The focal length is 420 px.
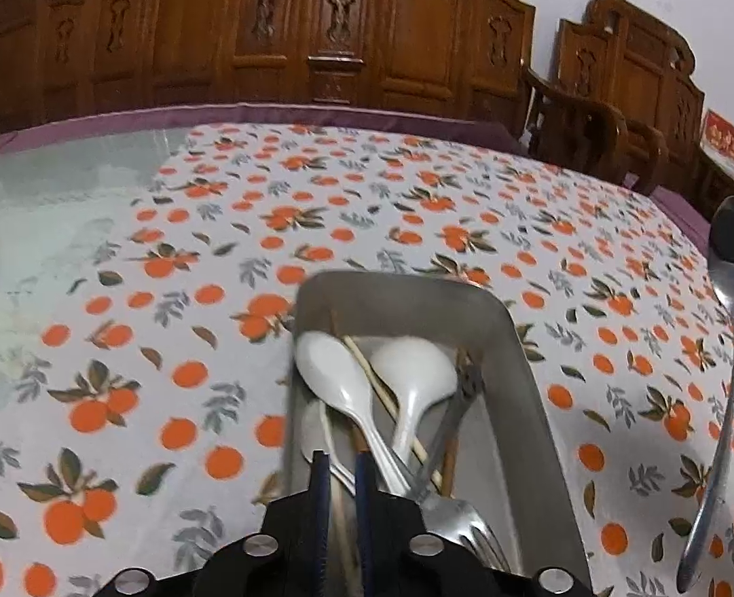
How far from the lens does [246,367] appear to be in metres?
0.245

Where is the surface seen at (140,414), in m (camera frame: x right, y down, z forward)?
(-0.130, 0.063, 0.207)

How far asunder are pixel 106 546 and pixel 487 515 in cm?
19.6

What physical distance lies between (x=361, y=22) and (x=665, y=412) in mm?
1242

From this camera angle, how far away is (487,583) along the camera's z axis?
60 mm

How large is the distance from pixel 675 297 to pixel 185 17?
139.7cm

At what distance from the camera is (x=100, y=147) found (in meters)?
0.526

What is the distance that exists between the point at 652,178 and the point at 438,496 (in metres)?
0.915

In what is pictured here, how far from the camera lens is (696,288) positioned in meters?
0.449

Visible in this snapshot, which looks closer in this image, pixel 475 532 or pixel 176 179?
pixel 475 532

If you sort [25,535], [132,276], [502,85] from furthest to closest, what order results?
[502,85]
[132,276]
[25,535]

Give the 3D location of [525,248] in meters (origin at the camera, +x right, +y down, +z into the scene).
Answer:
(0.164, -0.056, 0.412)

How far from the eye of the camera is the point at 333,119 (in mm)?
1030

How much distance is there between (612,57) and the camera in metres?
1.101

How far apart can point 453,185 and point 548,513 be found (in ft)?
1.368

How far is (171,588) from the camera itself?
0.196ft

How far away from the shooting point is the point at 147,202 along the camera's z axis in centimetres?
39.0

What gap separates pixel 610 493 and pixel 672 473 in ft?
0.232

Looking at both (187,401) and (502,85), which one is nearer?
(187,401)

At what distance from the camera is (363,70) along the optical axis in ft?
3.702

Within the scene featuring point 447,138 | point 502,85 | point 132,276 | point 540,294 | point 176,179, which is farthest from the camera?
point 502,85

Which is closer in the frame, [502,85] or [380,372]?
[380,372]

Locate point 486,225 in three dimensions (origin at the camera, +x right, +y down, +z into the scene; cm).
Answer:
(12.8, -8.1, 43.5)
